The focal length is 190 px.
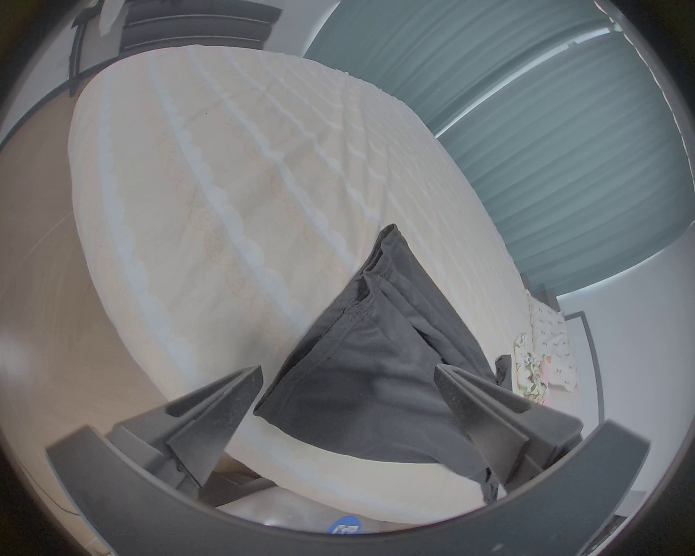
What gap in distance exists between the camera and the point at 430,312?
21.0 cm

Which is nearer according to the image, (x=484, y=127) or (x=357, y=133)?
(x=357, y=133)

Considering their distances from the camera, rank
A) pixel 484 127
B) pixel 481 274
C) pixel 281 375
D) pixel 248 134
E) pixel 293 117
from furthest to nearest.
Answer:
1. pixel 484 127
2. pixel 481 274
3. pixel 293 117
4. pixel 248 134
5. pixel 281 375

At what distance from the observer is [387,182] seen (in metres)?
0.284

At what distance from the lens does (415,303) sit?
0.665 feet

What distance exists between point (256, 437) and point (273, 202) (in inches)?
7.10

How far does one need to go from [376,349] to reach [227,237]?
144mm

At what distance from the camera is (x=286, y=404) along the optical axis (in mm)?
107

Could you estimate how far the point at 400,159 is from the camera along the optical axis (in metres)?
0.369

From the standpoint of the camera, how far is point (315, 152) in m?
0.211

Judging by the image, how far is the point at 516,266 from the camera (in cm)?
134.0

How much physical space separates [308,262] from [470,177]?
1.628m

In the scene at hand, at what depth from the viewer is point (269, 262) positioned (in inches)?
5.35

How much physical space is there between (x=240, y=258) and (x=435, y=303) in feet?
0.727

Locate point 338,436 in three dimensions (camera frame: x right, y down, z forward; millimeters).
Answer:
(-7, 118, 115)

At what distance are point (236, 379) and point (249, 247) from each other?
0.094 meters

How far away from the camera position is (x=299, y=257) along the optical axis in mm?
153

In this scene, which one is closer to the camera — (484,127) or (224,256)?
(224,256)

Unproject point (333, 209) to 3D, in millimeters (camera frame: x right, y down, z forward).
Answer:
(-15, -74, 195)

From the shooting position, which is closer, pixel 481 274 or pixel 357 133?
pixel 357 133

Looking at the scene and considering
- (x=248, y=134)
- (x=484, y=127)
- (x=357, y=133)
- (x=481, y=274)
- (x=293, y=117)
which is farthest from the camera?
(x=484, y=127)

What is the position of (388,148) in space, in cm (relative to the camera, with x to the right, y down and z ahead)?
(9.0, -28.3, 35.5)

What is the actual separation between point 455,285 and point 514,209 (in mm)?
1490
